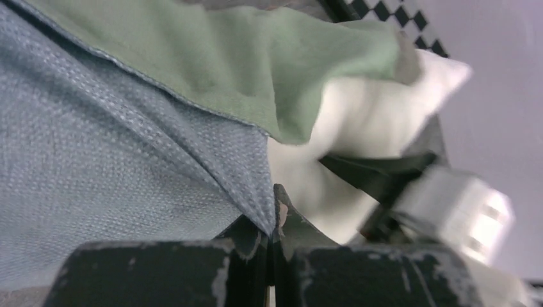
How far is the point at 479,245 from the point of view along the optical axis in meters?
0.131

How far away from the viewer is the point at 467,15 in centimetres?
54.0

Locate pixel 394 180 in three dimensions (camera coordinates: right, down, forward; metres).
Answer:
(0.092, 0.020, 0.215)

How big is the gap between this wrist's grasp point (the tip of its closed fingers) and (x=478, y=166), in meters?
0.661

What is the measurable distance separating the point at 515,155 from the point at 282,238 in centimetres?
67.4

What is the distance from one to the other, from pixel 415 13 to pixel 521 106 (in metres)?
0.265

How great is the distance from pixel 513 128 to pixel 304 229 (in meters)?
0.648

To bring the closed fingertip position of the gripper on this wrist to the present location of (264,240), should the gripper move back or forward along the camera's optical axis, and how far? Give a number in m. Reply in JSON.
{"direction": "back", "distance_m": 0.069}

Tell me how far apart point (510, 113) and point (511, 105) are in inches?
0.65

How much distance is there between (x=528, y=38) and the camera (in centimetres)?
47.5

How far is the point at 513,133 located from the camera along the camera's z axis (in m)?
0.541

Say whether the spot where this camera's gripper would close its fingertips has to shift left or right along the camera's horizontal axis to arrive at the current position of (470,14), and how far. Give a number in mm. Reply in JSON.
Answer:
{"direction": "right", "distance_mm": 383}

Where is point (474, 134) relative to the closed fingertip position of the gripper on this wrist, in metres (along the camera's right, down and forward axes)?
(0.441, -0.062, 0.456)

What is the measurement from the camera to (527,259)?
59.9cm

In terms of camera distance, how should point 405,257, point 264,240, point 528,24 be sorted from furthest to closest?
point 528,24, point 264,240, point 405,257

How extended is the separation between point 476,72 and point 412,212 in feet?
1.879

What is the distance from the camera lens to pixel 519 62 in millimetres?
497

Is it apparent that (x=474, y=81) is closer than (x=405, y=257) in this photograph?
No

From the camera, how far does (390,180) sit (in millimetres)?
218

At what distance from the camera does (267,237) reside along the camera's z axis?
82 mm

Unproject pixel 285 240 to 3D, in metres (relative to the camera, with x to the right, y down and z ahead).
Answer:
(0.003, 0.024, 0.076)

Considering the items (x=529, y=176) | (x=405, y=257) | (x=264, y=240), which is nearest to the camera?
(x=405, y=257)

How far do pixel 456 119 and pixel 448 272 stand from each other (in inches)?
28.27

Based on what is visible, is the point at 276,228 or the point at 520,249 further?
the point at 520,249

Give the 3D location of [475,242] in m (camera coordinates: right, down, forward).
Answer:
(0.094, 0.041, 0.129)

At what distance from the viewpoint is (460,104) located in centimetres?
61.0
